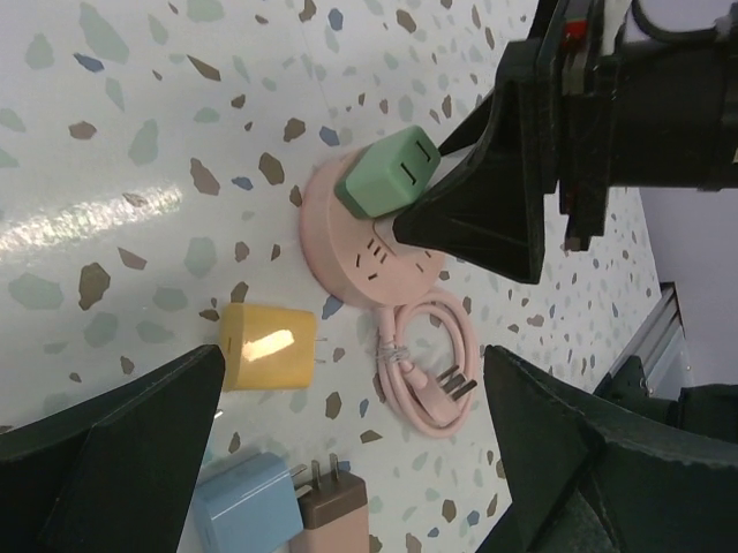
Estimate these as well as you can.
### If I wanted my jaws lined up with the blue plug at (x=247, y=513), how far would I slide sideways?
left by 5.2 cm

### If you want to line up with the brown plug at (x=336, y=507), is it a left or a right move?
left

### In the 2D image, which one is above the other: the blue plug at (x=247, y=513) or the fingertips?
the fingertips

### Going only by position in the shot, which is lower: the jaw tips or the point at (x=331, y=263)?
the jaw tips

